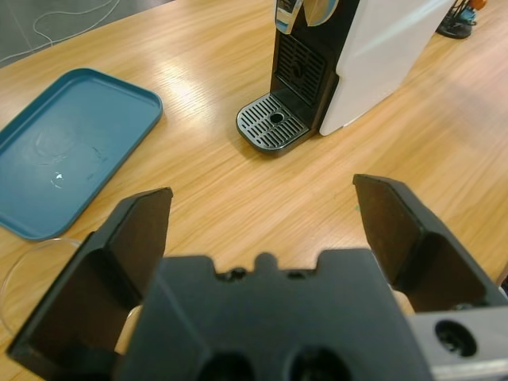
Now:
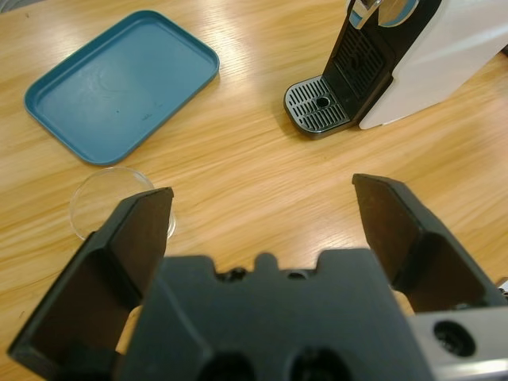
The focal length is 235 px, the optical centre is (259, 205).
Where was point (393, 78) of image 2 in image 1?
[339, 77]
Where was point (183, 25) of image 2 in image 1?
[119, 75]
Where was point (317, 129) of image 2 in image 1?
[277, 146]
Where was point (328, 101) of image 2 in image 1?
[281, 115]
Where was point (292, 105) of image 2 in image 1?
[246, 127]
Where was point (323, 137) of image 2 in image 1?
[287, 152]
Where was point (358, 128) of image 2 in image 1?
[320, 136]
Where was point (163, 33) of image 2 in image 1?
[99, 87]
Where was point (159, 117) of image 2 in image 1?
[106, 171]
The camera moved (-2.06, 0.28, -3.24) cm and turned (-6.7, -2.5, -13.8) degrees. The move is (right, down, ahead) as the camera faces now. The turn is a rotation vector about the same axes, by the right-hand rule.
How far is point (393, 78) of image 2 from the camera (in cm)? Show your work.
In image 1: (339, 77)
Lens distortion: small
Corrected for the turn = (339, 77) rotated by (6.7, 2.5, 13.8) degrees = (391, 63)
Shift in y = 63 - 78 = -15 px
Pixels from centre = 63 - 205 = -142 px
Depth = (focal length · move down - pixels from centre · move ahead) / shift = (235 · 0.28 - (-142) · (-3.24)) / (-15) = (65.8 - 460.08) / (-15) = -394.28 / (-15) = 26.3 cm
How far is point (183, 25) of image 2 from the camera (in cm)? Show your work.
In image 1: (119, 75)
Lens distortion: small
Corrected for the turn = (119, 75) rotated by (6.7, 2.5, 13.8) degrees = (162, 9)
Shift in x = 162 - 183 = -21 px
Pixels from centre = 162 - 259 = -97 px
Depth = (focal length · move right - pixels from centre · move ahead) / shift = (235 · (-2.06) - (-97) · (-3.24)) / (-21) = (-484.1 - 314.28) / (-21) = -798.38 / (-21) = 38.0 cm
